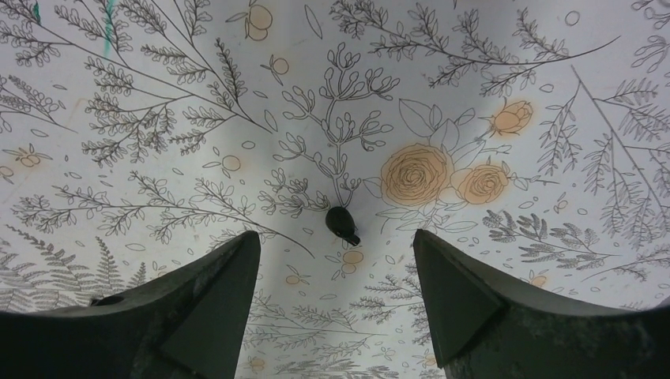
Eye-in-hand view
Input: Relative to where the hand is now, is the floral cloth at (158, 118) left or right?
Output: left
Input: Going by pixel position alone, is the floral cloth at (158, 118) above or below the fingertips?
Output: above
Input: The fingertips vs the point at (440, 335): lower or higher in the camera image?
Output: higher
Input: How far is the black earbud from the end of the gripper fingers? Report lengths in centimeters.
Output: 4.0cm
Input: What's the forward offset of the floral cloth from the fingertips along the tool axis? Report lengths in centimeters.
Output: 4.5cm
